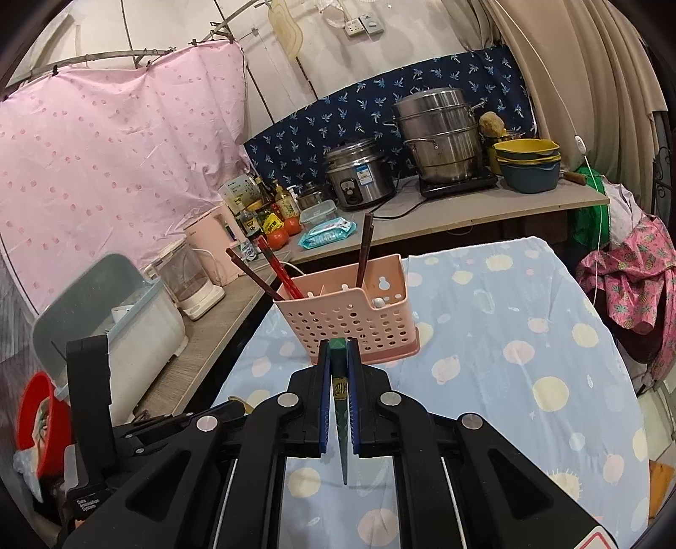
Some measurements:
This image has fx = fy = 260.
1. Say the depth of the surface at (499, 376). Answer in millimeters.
The depth is 283 millimeters.
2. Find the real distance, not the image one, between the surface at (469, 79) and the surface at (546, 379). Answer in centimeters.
Close to 117.8 centimeters.
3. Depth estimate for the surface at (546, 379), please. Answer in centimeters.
Roughly 24.2 centimeters from the viewpoint.
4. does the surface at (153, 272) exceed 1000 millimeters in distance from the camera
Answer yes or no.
no
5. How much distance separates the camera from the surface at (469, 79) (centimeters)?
Close to 76.9 centimeters.
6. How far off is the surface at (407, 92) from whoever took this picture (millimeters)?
890 millimeters from the camera.
